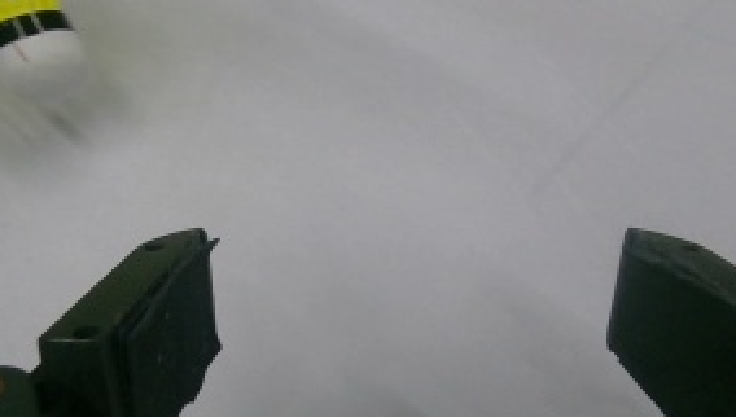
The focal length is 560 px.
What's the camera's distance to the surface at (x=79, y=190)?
7.1 inches.
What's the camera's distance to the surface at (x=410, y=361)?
5.6 inches.
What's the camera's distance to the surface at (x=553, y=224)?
6.9 inches.
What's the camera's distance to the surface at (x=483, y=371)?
5.6 inches.
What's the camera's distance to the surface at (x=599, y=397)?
5.4 inches.
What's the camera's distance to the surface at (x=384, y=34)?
9.5 inches.
